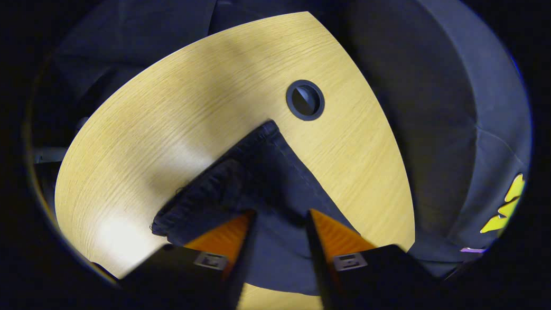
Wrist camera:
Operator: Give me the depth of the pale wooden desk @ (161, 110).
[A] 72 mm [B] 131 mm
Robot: [B] 131 mm
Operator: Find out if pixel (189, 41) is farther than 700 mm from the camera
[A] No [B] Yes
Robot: [A] No
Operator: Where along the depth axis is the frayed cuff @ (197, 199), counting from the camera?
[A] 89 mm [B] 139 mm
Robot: [B] 139 mm
